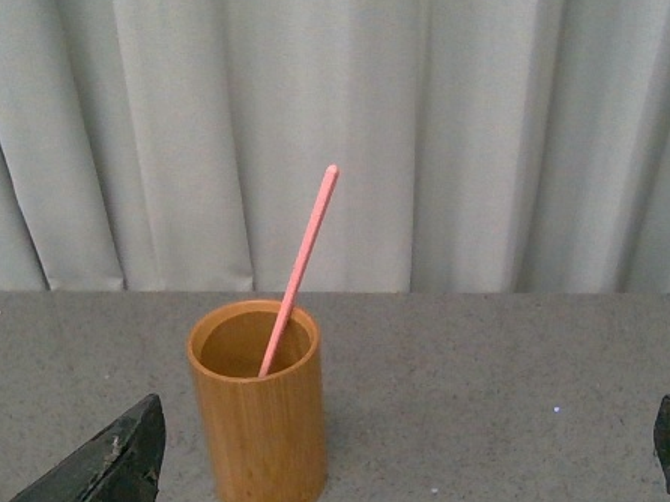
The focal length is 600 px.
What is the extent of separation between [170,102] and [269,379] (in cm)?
31.0

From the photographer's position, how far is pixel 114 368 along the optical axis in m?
0.540

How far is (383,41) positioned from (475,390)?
0.310 metres

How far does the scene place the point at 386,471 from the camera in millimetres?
432

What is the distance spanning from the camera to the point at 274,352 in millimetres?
392

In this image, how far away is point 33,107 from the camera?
0.544m

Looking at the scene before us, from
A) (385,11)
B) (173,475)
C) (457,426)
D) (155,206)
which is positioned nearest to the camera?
(173,475)

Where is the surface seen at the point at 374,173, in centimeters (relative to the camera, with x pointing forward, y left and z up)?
(57.9, -3.8, 7.4)

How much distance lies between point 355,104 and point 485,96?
125 mm

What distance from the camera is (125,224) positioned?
2.086ft

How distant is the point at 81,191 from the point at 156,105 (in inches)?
5.06

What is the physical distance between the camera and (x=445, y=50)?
0.560 metres

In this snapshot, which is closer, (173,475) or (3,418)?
(173,475)

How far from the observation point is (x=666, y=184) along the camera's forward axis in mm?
627

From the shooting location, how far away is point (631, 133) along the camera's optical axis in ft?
1.859

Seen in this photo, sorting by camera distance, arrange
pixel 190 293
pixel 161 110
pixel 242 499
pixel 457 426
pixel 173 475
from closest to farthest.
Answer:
pixel 242 499 < pixel 173 475 < pixel 457 426 < pixel 161 110 < pixel 190 293

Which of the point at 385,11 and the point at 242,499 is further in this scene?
the point at 385,11

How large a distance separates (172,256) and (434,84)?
317 mm

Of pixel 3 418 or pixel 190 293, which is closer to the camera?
pixel 3 418

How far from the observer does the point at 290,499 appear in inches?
15.32

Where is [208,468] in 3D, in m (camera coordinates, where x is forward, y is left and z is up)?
(0.439, 0.094, -0.161)

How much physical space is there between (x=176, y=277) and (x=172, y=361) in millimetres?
124

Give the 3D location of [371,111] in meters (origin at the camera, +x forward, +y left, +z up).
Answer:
(0.549, -0.034, 0.126)
